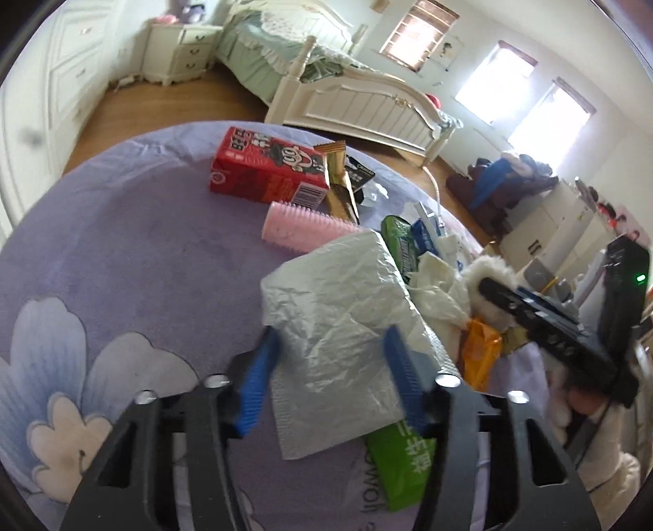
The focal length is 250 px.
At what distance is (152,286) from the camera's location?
0.11m

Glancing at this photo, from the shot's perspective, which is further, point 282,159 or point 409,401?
point 282,159

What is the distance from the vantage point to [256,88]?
1275mm

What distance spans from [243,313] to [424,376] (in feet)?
0.32

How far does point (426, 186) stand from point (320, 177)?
7.654 feet

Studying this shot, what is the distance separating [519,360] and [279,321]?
28.5cm

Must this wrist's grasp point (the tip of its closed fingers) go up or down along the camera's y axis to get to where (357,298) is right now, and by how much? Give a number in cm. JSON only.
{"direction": "up", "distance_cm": 2.2}

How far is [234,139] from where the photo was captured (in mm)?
161

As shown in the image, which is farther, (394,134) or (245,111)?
(394,134)

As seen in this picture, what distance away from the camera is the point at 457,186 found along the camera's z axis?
7.824 ft

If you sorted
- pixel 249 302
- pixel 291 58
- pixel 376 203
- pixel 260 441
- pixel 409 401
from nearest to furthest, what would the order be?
pixel 409 401, pixel 260 441, pixel 249 302, pixel 376 203, pixel 291 58

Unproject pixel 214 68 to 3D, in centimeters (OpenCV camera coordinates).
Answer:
(-127.4, -230.2, 193.3)

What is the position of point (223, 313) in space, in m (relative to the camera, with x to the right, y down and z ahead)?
(-0.055, 0.022, 0.125)

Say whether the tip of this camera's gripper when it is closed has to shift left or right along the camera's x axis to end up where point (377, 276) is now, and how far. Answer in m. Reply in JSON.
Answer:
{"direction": "right", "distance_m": 0.025}

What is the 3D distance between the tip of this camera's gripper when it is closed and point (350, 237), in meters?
0.06

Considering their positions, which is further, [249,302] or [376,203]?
[376,203]

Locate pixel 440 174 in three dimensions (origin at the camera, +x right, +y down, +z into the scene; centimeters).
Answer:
(136.5, -119.5, 268.5)

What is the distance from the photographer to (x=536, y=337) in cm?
12.0

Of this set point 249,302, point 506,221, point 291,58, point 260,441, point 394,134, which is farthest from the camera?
point 506,221

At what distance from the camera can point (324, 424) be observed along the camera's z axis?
0.337 feet

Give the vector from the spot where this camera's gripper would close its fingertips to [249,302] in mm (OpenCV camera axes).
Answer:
(-44, -18, 5)

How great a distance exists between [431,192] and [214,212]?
2360 millimetres

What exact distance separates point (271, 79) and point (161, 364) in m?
1.59

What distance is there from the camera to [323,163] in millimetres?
193

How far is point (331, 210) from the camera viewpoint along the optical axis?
0.661 ft

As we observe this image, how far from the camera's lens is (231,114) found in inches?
56.20

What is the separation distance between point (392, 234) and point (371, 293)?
0.10m
